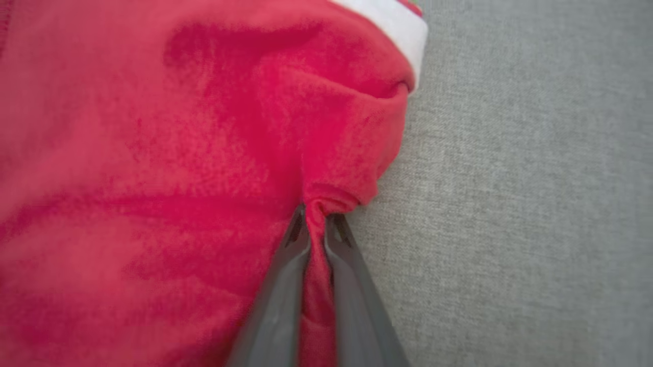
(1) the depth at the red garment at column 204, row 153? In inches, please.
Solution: 3.7 in, roughly.
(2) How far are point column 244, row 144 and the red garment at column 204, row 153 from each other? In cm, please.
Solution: Estimated: 1.5 cm.
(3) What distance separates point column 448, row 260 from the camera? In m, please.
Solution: It's roughly 0.087 m from the lens.
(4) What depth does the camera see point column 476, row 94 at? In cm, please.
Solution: The depth is 10.4 cm.
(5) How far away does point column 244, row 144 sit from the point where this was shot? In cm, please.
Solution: 9.5 cm, roughly.
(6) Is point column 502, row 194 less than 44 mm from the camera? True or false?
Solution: False.
